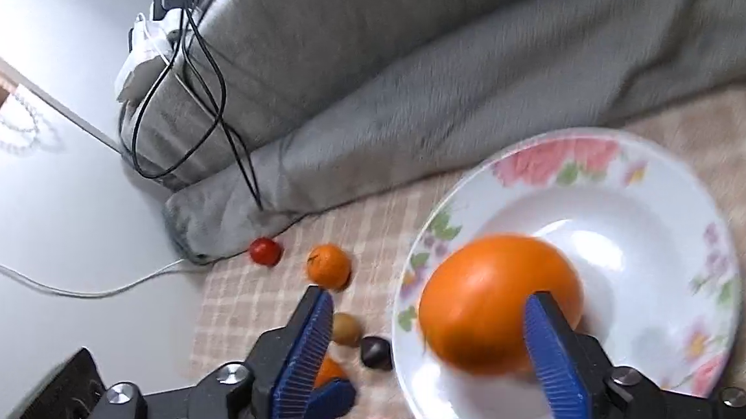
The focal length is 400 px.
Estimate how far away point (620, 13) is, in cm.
19.2
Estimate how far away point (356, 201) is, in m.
0.358
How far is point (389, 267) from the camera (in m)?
0.294
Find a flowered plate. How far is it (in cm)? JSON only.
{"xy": [647, 240], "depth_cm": 17.3}
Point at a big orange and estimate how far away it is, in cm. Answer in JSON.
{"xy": [470, 307], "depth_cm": 15.0}
